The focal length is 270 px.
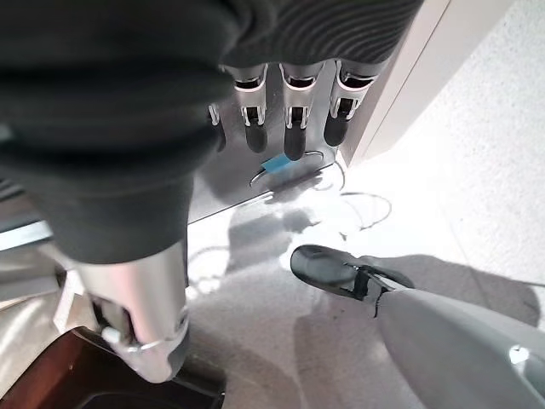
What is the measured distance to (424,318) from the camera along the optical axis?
19.9cm

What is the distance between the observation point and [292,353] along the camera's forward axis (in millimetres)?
537

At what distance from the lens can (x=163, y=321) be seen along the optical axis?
0.08m

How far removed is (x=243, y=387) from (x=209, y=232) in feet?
1.05

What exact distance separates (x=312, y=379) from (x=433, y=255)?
336 millimetres

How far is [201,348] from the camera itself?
1.842 ft

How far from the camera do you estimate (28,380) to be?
0.42 m

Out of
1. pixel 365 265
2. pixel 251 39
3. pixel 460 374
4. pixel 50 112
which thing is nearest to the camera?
pixel 50 112

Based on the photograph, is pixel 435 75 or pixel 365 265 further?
pixel 365 265

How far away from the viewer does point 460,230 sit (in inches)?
20.15

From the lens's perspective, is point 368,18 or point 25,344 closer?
point 368,18

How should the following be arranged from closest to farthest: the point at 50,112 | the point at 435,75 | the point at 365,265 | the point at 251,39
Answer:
the point at 50,112
the point at 251,39
the point at 435,75
the point at 365,265

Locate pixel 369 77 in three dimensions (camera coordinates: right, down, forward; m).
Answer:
(0.042, -0.054, 0.105)

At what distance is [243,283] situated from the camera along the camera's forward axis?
561 mm

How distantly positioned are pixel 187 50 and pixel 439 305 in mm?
230

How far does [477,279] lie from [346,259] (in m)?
0.24

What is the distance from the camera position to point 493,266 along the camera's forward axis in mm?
500

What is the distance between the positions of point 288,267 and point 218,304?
166 millimetres

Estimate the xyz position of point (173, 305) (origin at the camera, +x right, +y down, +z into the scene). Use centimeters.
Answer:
(-2.5, 2.5, 7.8)

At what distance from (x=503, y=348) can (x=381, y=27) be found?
0.527 ft

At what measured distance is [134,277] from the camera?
0.215 ft

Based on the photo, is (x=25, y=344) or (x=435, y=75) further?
(x=25, y=344)

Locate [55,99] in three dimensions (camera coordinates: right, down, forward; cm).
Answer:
(-3.1, -1.8, 4.1)
